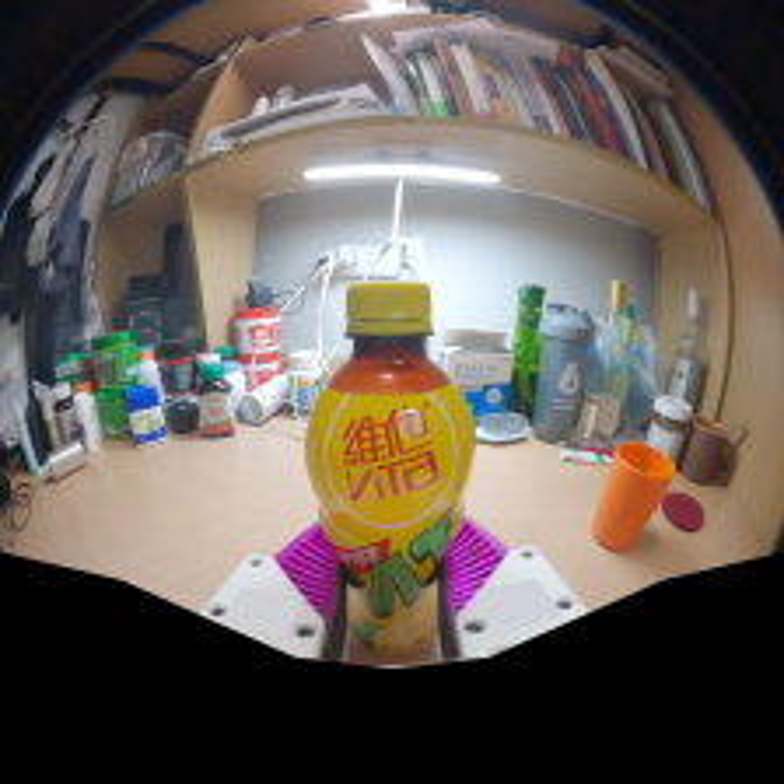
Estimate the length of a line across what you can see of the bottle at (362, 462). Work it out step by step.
Actual size ~ 4.7 cm
Opposite edges: (306, 454), (466, 478)
Size in pixels = sqrt((466 - 306)**2 + (478 - 454)**2) = 162 px
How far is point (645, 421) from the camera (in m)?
0.438
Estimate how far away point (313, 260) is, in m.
0.697
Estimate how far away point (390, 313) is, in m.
0.081
